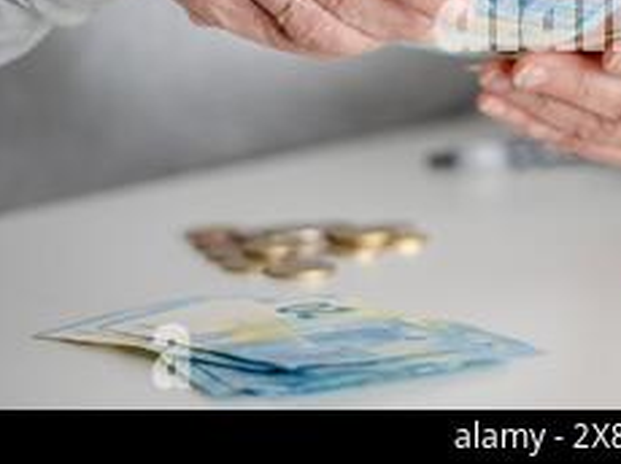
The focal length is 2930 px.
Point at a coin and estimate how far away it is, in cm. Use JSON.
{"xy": [282, 246], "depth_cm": 99.8}
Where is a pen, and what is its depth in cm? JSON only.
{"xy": [498, 155], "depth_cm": 112.4}
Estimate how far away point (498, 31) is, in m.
0.965
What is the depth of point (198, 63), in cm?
122.1
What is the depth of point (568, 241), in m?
1.025
